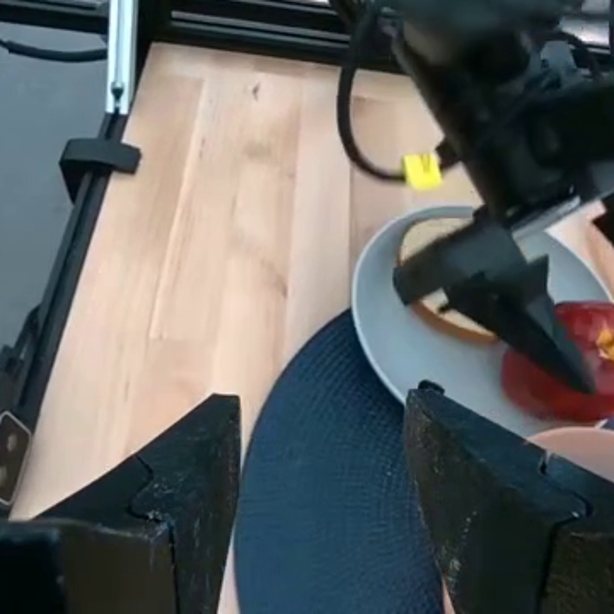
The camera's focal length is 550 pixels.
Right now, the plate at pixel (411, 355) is 284 mm from the gripper tips.
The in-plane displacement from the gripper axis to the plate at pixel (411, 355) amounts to 82 mm right and 107 mm down.
